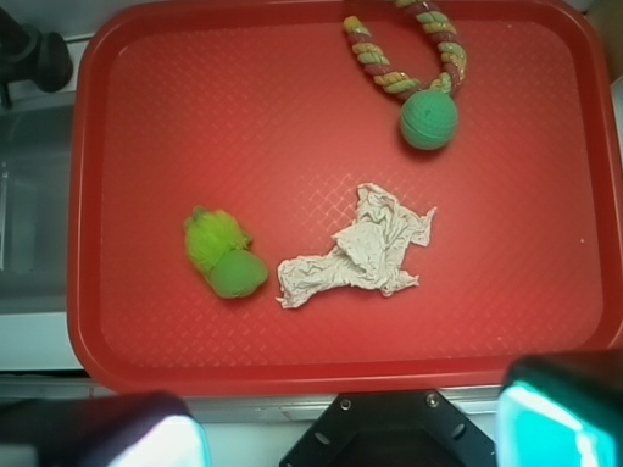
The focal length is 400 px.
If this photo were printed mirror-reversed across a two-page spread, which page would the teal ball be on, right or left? left
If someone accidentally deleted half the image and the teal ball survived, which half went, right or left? left
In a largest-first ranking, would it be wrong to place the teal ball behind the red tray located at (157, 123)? no
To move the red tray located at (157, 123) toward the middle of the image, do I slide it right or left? right
